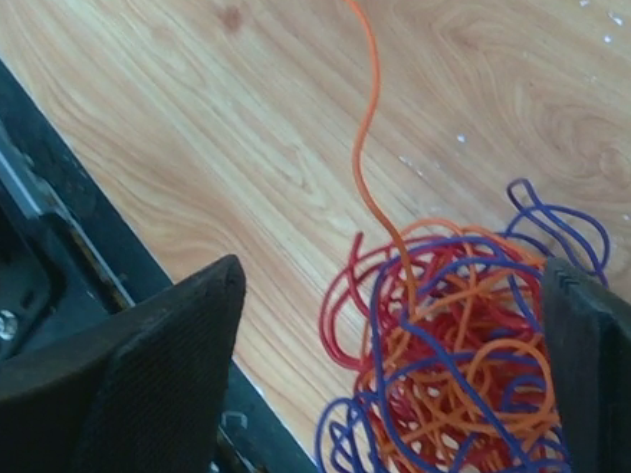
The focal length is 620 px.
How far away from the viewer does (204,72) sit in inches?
12.62

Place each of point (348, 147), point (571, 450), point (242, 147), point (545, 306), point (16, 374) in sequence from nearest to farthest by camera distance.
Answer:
point (16, 374)
point (571, 450)
point (545, 306)
point (348, 147)
point (242, 147)

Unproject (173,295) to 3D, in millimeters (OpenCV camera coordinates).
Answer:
(-26, 11, 122)

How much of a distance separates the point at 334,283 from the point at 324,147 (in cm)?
6.1

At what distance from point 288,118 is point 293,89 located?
1.4cm

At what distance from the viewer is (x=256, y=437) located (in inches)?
11.52

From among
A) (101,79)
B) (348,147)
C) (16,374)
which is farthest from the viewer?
(101,79)

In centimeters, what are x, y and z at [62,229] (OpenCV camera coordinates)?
(-13.9, -0.5, 37.3)

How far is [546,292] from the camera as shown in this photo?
0.136m

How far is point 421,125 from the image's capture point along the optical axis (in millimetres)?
250

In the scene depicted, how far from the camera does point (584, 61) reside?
21.5 cm

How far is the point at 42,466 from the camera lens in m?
0.077

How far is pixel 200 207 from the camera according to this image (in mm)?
311

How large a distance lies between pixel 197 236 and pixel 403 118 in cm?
11.7

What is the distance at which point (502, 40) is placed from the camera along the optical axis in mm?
234

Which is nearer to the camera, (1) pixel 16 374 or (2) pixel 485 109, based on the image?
(1) pixel 16 374

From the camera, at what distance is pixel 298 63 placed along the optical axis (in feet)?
0.948

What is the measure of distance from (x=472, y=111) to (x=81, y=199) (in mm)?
235

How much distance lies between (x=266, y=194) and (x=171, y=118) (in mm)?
77

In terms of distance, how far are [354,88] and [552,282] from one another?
0.162 meters

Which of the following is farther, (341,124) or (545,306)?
(341,124)

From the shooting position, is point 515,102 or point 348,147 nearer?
point 515,102

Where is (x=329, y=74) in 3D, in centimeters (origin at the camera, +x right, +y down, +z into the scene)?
(0.7, -7.4, 27.8)
